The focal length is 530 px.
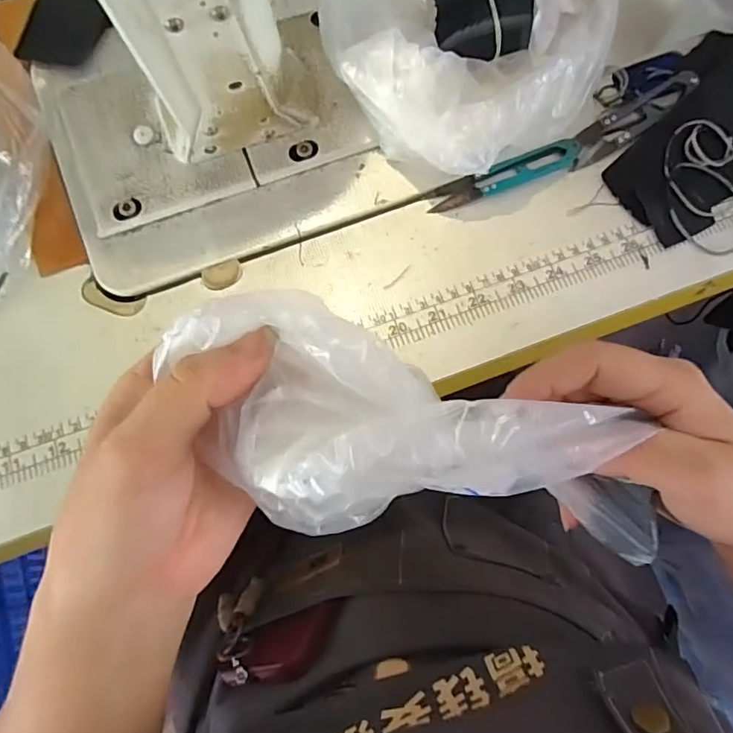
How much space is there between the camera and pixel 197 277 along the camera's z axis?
34.2 centimetres

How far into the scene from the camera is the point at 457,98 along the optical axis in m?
0.303

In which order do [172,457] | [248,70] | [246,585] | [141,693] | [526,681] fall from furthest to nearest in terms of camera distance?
[246,585]
[248,70]
[526,681]
[141,693]
[172,457]

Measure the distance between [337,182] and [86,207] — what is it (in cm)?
15.4

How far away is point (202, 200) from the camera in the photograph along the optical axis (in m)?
0.342

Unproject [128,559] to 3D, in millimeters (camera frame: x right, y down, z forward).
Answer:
(-74, 61, 176)

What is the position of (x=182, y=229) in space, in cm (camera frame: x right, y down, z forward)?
(-11.2, -8.5, 34.6)

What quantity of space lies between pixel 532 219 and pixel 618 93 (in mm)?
106

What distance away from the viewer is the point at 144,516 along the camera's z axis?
6.77 inches

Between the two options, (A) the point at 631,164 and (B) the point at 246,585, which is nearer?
(A) the point at 631,164

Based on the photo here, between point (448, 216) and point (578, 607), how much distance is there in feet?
0.920

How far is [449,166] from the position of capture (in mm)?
301

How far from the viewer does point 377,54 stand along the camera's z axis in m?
0.294

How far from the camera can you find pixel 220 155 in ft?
1.113

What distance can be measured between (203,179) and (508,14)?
21.0 centimetres

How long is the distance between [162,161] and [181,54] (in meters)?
0.091

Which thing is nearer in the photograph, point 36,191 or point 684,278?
point 684,278

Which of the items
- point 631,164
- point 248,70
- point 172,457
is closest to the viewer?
point 172,457

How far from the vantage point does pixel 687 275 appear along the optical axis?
30.8 cm

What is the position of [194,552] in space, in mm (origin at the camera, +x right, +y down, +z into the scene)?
(-61, 67, 197)

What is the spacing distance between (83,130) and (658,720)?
1.442 ft

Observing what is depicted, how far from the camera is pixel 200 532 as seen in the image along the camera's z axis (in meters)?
0.198
